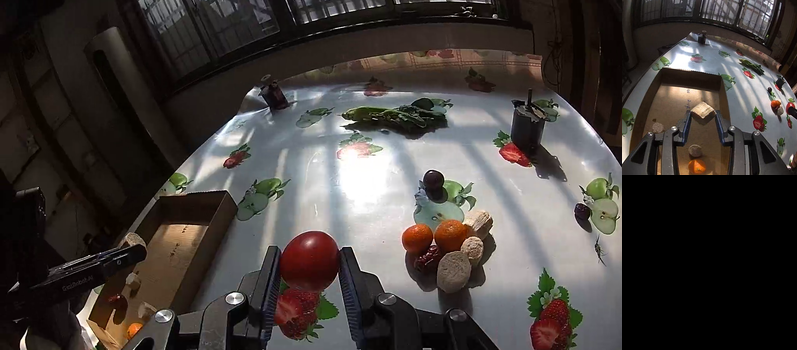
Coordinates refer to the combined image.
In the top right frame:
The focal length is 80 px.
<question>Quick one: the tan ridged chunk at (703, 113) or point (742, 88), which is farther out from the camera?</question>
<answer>point (742, 88)</answer>
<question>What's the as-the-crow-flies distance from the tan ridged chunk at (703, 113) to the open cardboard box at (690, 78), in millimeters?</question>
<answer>172</answer>
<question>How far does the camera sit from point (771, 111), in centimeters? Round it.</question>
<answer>26</answer>
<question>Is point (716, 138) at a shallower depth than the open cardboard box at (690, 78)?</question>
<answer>yes</answer>
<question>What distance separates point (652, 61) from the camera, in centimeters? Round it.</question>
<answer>138</answer>
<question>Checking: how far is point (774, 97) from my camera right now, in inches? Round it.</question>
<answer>13</answer>
